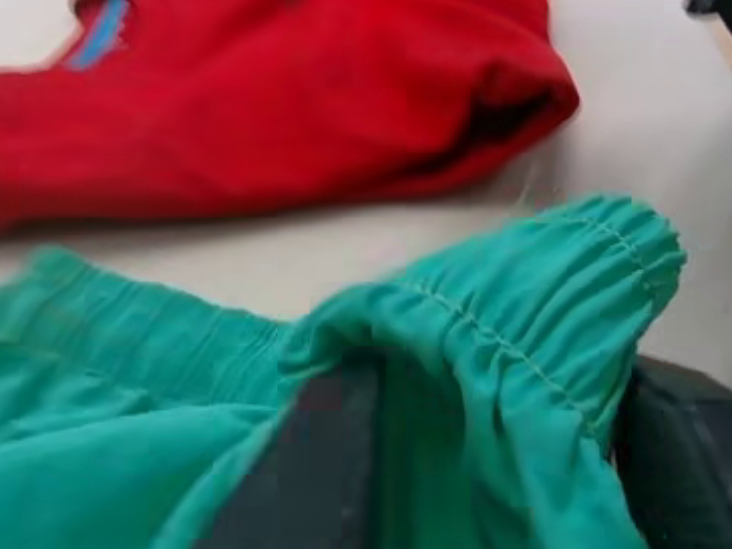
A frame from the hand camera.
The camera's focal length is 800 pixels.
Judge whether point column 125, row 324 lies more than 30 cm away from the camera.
Nope.

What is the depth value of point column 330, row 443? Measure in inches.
Point column 330, row 443 sits about 2.7 in away.

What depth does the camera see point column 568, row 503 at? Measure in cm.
Looks like 6.9 cm.

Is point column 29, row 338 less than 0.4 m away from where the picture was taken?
Yep.

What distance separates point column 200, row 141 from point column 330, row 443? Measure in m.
About 0.209 m.

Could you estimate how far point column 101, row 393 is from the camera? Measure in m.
It's 0.142 m away.

